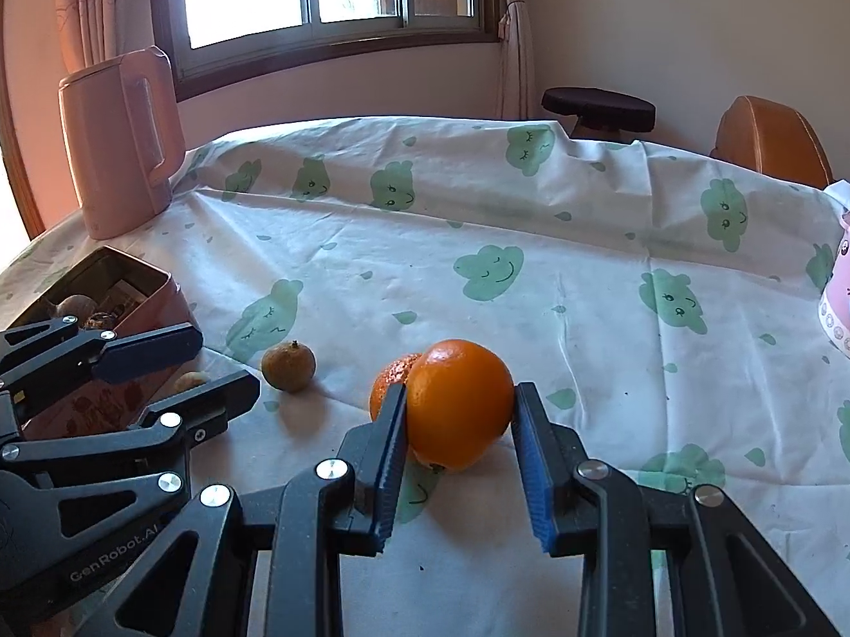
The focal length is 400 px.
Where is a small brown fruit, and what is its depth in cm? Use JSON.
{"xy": [286, 364], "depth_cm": 17.3}
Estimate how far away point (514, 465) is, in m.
0.149
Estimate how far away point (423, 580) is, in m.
0.111
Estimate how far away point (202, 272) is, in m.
0.266
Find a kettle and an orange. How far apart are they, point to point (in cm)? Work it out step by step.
Kettle: at (139, 149), depth ≈ 32.6 cm
Orange: at (458, 387), depth ≈ 10.6 cm
Gap across the image ≈ 41.7 cm
Depth gap = 32.6 - 10.6 = 22.0 cm
Distance = sqrt(gap across the image^2 + depth gap^2) = sqrt(41.7^2 + 22.0^2) = 47.1 cm
